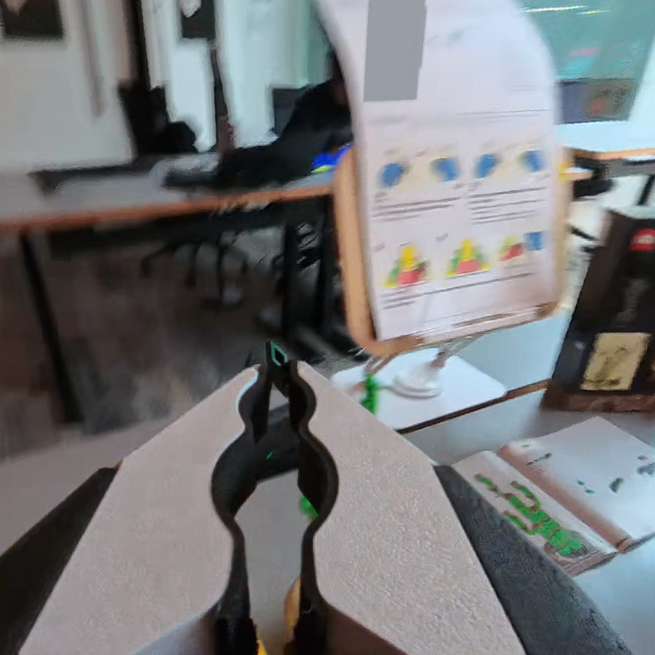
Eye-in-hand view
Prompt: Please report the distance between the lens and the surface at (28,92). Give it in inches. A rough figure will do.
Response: Roughly 154 inches from the viewpoint.

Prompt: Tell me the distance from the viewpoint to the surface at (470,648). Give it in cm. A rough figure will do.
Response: The depth is 6 centimeters.

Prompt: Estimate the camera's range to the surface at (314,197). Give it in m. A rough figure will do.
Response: Estimated at 1.94 meters.

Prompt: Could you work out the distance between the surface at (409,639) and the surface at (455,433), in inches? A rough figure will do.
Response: About 26 inches apart.

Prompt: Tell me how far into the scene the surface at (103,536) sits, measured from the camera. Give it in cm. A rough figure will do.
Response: 7 centimeters.

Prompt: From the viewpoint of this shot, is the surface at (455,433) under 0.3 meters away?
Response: No

